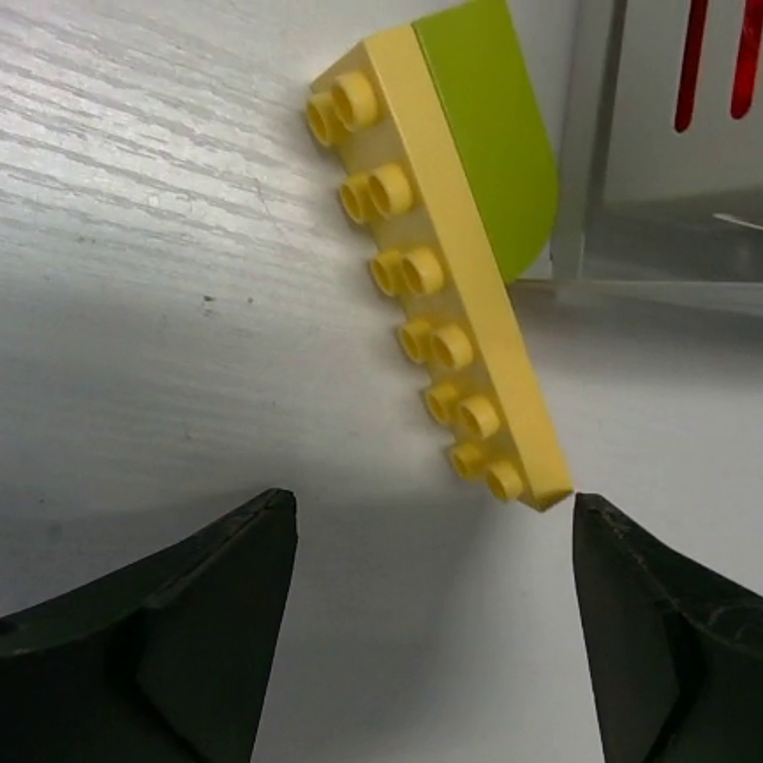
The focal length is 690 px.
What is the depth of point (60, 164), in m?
0.12
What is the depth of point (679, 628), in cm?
7.8
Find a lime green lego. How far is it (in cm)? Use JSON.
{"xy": [471, 44], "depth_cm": 12.0}
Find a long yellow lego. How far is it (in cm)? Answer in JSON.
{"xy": [376, 104], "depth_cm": 11.9}
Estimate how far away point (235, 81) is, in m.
0.13
